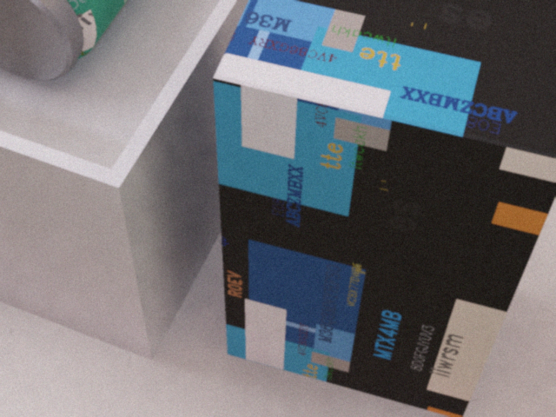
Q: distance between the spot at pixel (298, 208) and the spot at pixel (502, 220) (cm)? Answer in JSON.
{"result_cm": 6.4}
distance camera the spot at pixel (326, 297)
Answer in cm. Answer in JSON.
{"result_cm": 34.9}
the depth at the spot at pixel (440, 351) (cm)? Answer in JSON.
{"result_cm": 35.5}
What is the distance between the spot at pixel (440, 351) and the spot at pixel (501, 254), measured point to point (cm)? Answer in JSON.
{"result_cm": 6.9}
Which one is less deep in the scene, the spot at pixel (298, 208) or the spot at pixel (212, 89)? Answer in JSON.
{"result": "spot at pixel (298, 208)"}
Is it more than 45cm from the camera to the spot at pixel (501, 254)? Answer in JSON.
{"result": false}
